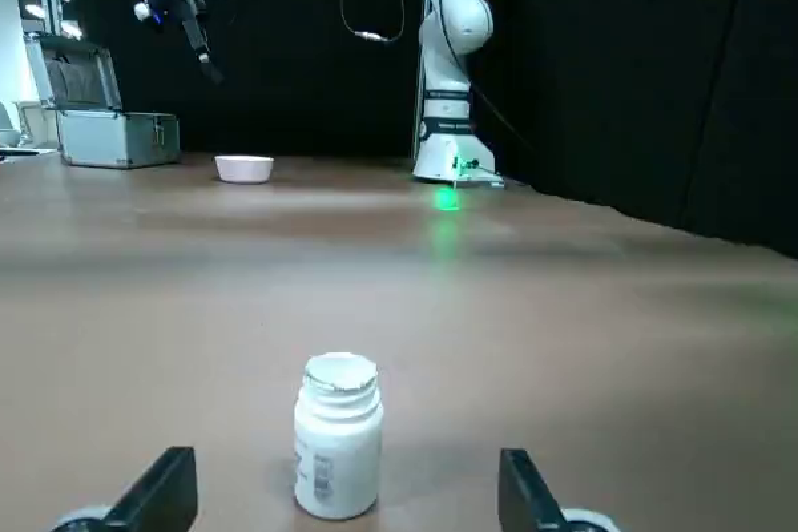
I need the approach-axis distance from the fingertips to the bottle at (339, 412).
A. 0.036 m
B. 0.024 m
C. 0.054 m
B. 0.024 m
